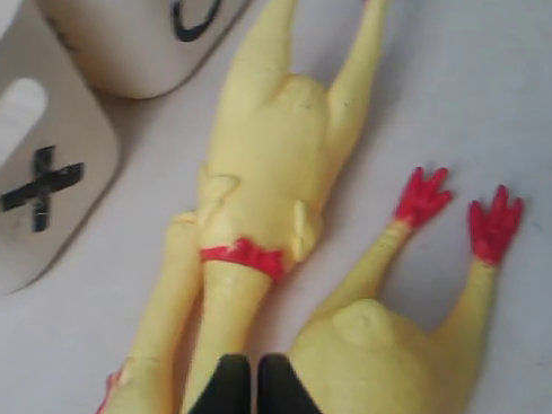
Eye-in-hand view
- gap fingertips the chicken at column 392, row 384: 11.8 centimeters
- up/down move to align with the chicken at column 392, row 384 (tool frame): 5.8 centimeters down
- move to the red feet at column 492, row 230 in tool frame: 13.0 centimeters right / 2.8 centimeters down / 18.7 centimeters forward
